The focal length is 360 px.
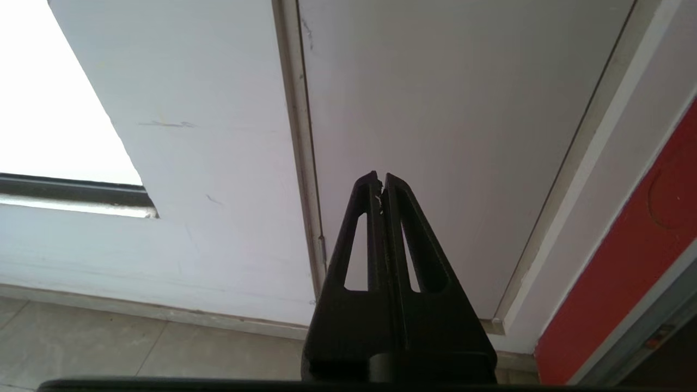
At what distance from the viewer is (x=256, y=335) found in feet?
4.138

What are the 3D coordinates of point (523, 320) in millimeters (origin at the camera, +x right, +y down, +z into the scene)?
(479, 329, 984)

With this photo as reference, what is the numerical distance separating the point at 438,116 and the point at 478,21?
0.562ft

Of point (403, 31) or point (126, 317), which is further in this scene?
point (126, 317)

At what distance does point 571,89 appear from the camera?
1.964ft

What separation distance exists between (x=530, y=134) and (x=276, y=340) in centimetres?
103.1

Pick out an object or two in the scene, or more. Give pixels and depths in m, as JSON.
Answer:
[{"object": "white panel door", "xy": [436, 109], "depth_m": 0.661}]

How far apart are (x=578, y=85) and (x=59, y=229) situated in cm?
137.3

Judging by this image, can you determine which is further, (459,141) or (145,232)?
(145,232)

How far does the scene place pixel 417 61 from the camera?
610mm

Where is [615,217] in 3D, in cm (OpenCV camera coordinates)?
(52.7, 3.2, 70.5)

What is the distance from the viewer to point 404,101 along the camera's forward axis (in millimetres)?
661

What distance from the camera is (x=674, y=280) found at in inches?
21.81

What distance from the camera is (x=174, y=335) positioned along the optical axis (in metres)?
1.269

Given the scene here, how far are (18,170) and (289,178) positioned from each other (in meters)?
0.868

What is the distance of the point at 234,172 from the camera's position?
2.629 ft

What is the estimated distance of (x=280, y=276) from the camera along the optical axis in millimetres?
1038

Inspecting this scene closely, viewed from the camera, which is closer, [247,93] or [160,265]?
[247,93]
